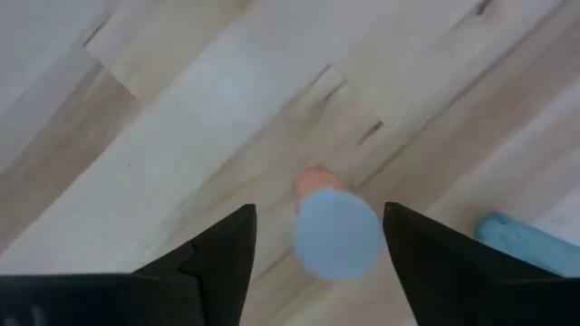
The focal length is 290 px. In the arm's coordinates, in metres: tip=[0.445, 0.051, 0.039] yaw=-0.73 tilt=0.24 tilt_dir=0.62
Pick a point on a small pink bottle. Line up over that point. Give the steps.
Small pink bottle: at (334, 227)
Spot straight below the gripper: (320, 217)
Gap right in the image ≈ 0.002 m
Gap up in the image ≈ 0.004 m
Image right, in the arm's axes = (cos(yaw), sin(yaw)) = (cos(-0.73), sin(-0.73)) = (0.745, -0.667)
Image up, in the arm's axes = (-sin(yaw), cos(yaw)) = (0.667, 0.745)
Move = gap right × image right + gap up × image up = 0.002 × (0.745, -0.667) + 0.004 × (0.667, 0.745) = (0.004, 0.002) m
Goal = tip + move = (0.445, 0.051) + (0.004, 0.002) = (0.449, 0.053) m
Length of the move = √(0.004² + 0.002²) = 0.004 m
Lined up to begin with (within 0.02 m)? 0.004 < 0.02, so yes
